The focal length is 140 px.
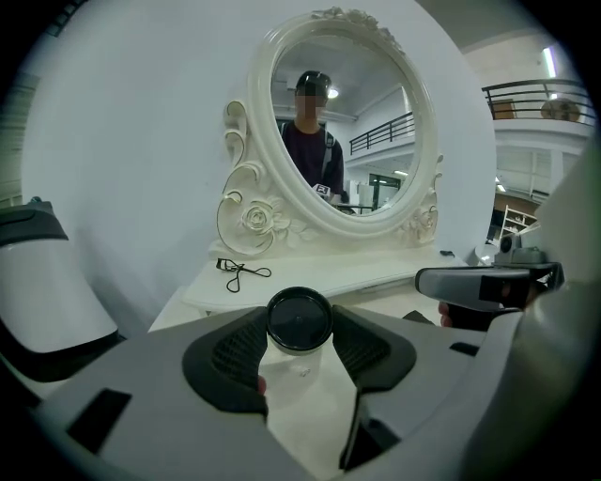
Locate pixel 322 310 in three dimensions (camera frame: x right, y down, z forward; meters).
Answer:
(0.016, 0.049, 0.092)

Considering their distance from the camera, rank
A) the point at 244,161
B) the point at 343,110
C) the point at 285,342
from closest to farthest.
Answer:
1. the point at 285,342
2. the point at 244,161
3. the point at 343,110

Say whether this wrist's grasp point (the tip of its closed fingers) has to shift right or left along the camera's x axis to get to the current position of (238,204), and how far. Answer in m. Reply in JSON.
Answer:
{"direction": "left", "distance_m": 0.128}

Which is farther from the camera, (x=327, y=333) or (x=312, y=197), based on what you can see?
(x=312, y=197)

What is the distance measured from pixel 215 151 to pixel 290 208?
0.670 feet

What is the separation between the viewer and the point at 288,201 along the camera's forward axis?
0.919 feet

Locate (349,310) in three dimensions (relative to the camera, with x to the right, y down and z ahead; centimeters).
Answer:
(3.2, 4.5, 8.2)

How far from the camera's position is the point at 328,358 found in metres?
0.189

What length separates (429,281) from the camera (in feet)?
0.326

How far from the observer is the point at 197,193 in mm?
267

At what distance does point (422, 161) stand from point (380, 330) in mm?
528

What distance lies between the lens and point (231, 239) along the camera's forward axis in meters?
0.280

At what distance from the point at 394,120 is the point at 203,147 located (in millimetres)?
5584

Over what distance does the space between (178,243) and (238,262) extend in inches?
6.80

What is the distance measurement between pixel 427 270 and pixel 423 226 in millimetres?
399

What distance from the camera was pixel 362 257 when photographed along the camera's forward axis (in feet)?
1.155

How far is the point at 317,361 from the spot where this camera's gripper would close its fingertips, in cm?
16.0

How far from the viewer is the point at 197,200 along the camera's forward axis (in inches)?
10.71

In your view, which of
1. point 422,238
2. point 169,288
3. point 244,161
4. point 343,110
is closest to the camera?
point 244,161

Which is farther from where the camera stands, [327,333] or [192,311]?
[192,311]

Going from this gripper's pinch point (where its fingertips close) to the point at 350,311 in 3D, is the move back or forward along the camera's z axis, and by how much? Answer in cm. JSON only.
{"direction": "back", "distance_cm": 3.0}

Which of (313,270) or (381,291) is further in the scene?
(381,291)

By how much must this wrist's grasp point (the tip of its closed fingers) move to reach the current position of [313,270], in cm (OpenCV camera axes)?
(2.1, 0.9, 17.5)

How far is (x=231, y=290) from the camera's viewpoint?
0.665 feet

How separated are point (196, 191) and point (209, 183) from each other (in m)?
0.036

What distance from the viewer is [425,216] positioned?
36.5 cm

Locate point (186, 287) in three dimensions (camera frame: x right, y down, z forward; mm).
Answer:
(-310, 130, 321)
